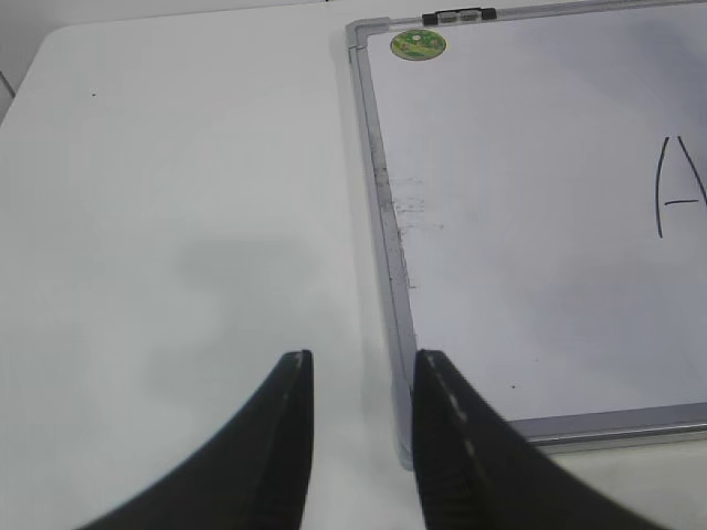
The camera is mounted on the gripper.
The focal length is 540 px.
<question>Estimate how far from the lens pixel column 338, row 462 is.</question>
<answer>In this image, the depth of pixel column 338, row 462 is roughly 297 millimetres.</answer>
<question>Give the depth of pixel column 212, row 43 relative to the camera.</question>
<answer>Relative to the camera, pixel column 212, row 43 sits at a depth of 584 millimetres.</answer>
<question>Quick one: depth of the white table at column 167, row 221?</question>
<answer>The distance between the camera and the white table at column 167, row 221 comes out to 422 millimetres.</answer>
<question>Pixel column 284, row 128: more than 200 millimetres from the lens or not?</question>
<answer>Yes</answer>
